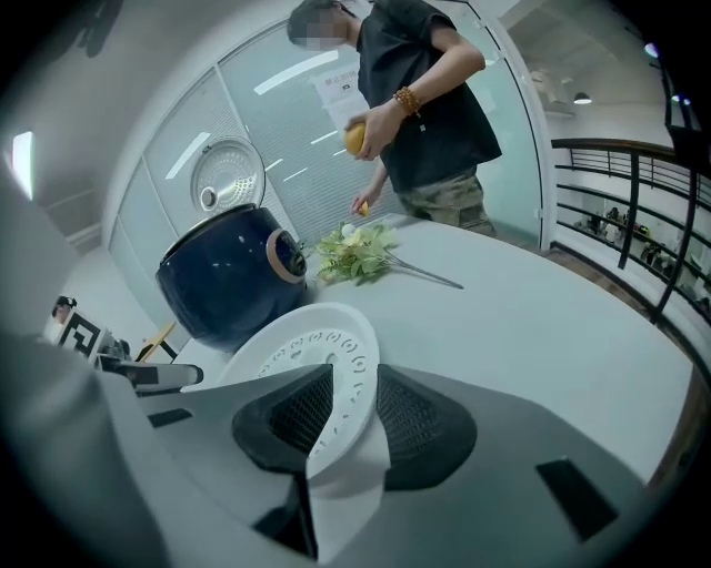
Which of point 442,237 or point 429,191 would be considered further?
point 429,191

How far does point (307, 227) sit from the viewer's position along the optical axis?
1085 millimetres

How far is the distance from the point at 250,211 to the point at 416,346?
0.311 meters

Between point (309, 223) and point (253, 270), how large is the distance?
93.3 cm

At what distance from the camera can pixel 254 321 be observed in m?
0.243

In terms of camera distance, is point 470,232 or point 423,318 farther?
point 470,232

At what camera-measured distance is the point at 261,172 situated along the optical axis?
0.343 m

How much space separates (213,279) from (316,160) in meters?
1.000

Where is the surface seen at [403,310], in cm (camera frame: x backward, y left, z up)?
(-22.4, -7.0, -3.8)

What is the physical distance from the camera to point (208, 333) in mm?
217

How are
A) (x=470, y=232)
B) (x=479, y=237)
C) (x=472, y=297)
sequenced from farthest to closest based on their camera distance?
(x=470, y=232) → (x=479, y=237) → (x=472, y=297)

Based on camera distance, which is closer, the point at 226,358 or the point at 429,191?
the point at 226,358

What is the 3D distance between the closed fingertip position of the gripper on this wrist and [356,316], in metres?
0.065

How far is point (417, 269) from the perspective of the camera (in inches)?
10.41

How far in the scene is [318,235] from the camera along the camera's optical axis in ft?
3.654

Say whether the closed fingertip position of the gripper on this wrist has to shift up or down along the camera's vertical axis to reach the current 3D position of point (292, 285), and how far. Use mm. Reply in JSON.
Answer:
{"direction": "up", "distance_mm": 48}

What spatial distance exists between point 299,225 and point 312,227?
0.093 metres

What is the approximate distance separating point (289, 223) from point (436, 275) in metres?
1.073

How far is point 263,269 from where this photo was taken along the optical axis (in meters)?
0.242

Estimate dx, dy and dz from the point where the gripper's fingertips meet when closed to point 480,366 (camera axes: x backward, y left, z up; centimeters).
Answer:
(-1.3, -12.0, -2.2)

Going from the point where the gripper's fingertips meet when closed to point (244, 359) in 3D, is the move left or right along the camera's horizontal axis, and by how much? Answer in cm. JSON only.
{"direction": "left", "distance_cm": 14.7}

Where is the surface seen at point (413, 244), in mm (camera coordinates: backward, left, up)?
(-383, -145, 91)

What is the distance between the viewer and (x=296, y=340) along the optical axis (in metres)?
0.224

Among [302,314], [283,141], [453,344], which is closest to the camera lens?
[453,344]

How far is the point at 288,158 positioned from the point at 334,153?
0.956ft

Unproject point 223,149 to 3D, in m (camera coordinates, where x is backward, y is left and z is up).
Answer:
(-0.310, 0.347, 0.358)

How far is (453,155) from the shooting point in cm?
32.2
